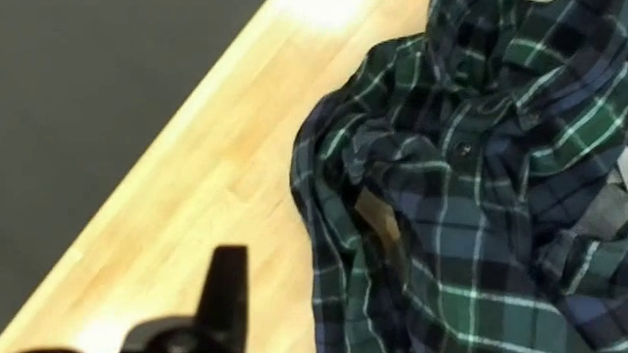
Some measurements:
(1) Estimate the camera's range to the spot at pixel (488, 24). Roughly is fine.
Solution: The camera is 0.56 m from the spot at pixel (488, 24).
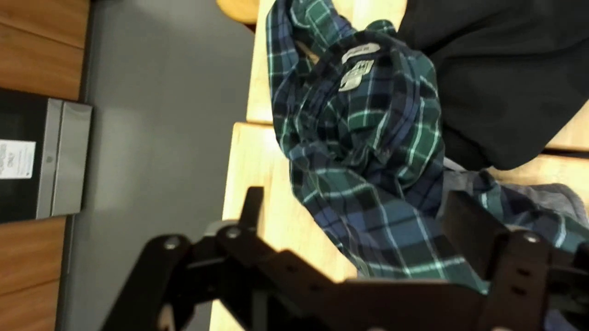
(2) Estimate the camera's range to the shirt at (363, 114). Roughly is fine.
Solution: The camera is 0.38 m from the shirt at (363, 114).
